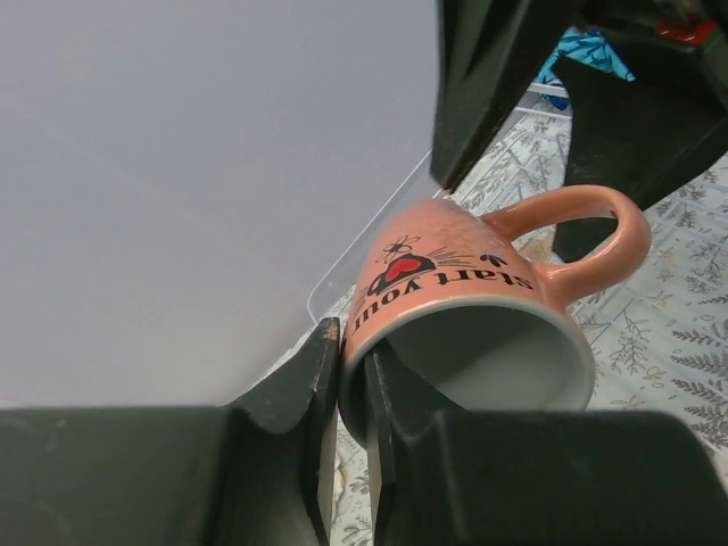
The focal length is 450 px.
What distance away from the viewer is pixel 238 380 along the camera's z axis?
724mm

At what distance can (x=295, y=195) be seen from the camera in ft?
1.873

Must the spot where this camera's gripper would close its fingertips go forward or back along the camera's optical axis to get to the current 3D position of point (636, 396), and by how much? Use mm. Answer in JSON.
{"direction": "forward", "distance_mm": 180}

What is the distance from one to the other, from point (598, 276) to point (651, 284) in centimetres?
30.0

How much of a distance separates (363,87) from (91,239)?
369mm

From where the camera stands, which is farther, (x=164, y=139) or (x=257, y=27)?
(x=164, y=139)

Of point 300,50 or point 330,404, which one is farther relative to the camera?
point 300,50

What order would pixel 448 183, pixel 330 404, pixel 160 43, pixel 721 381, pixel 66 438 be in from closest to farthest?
pixel 66 438 → pixel 330 404 → pixel 448 183 → pixel 721 381 → pixel 160 43

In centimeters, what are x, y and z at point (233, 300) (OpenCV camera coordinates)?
(-17.3, 3.4, 63.7)

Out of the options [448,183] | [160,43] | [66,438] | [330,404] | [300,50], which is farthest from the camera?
[300,50]

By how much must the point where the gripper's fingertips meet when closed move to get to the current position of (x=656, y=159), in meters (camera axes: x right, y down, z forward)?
(0.125, -0.066, 0.031)

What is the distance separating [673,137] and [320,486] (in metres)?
0.191

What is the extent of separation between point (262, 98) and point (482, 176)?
0.283 m

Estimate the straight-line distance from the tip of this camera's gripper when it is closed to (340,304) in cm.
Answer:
50.0

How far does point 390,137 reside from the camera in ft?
1.852

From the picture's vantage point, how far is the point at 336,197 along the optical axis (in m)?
0.590

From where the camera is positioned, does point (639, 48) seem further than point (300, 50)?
No

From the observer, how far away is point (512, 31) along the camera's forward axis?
12.9cm

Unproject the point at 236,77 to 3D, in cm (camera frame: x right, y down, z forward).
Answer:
(-12.7, -21.3, 47.4)

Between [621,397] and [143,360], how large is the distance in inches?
23.70

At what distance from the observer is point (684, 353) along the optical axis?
321 mm

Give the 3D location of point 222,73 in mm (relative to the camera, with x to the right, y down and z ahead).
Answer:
(-140, -215, 467)

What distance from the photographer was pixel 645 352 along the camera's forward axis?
1.115 ft

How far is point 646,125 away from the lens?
18.7 centimetres

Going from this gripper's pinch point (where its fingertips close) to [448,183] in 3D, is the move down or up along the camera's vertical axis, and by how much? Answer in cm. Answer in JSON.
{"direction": "up", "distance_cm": 4.9}

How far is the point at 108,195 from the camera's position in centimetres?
50.5

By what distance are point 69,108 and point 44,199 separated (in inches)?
4.30
